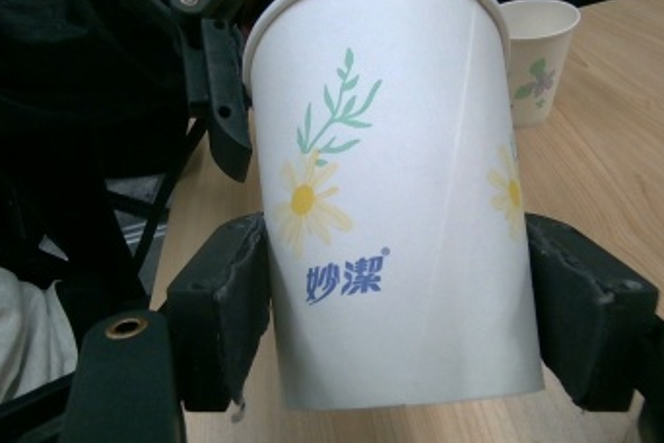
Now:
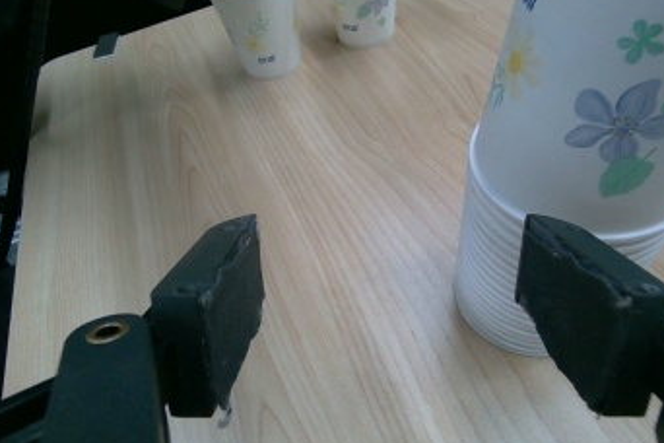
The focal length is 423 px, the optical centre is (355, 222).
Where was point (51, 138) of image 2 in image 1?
[197, 187]
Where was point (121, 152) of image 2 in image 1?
[256, 208]
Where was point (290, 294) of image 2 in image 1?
[416, 414]
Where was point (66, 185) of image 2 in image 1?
[204, 234]
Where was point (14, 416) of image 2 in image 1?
on the gripper
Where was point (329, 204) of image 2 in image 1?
hidden
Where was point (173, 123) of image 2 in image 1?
hidden
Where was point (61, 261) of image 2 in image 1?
hidden
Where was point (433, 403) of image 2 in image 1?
out of view
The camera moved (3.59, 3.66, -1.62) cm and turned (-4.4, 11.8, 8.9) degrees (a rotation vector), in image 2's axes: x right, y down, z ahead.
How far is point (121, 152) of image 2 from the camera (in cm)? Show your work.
Match in image 1: (256, 208)
Lens distortion: small
Without the rotation = (256, 208) rotated by (4.4, -11.8, -8.9) degrees = (154, 197)
Parallax in y = 197 - 152 = 45 px
Pixels from centre = 197 - 222 = -25 px
Depth = (focal length × move down - pixels from centre × move ahead) / parallax = (423 × 3.66 - (-25) × (-1.62)) / 45 = (1548.18 - 40.5) / 45 = 1507.68 / 45 = 33.5 cm
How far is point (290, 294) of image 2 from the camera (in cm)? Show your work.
Match in image 1: (416, 414)
Lens distortion: small
Without the rotation = (416, 414) rotated by (4.4, -11.8, -8.9) degrees = (353, 369)
Parallax in y = 369 - 294 = 75 px
Pixels from centre = 369 - 222 = 147 px
Depth = (focal length × move down - pixels from centre × move ahead) / parallax = (423 × 3.66 - 147 × (-1.62)) / 75 = (1548.18 - (-238.14)) / 75 = 1786.32 / 75 = 23.8 cm
